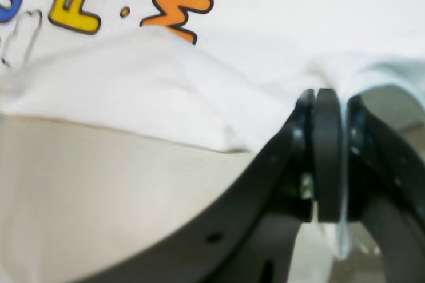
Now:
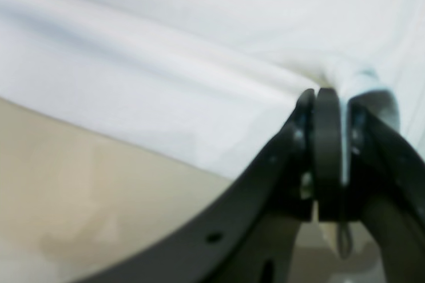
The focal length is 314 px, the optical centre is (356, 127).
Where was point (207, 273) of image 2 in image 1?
on the gripper
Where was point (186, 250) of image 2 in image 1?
on the gripper
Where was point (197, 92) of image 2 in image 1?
hidden
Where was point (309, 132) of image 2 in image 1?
on the gripper
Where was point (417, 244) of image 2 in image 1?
on the gripper
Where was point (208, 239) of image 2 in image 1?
on the gripper
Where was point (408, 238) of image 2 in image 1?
on the gripper
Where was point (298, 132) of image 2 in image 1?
on the gripper
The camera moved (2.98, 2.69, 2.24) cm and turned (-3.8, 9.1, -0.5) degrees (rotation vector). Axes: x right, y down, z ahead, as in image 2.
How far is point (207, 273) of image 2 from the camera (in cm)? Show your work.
Match in image 1: it moves with the camera, so can't triangulate
Estimated depth: about 5.0 cm
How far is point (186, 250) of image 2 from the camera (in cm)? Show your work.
Match in image 1: it moves with the camera, so can't triangulate
Estimated depth: about 5.5 cm
